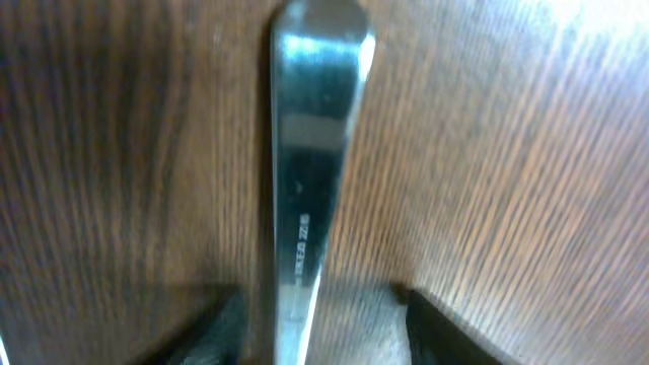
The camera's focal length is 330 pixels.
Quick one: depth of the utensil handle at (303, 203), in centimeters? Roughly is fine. It's 8 cm away.
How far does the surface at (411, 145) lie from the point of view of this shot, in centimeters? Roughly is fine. That's 8 cm.
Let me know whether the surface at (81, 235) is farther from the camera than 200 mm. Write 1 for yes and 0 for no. 0
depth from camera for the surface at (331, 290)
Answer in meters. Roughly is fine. I'd estimate 0.10 m.
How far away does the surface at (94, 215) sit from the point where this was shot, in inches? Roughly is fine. Estimated at 3 in.
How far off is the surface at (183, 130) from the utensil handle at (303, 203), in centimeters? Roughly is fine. Around 3 cm, point to point.
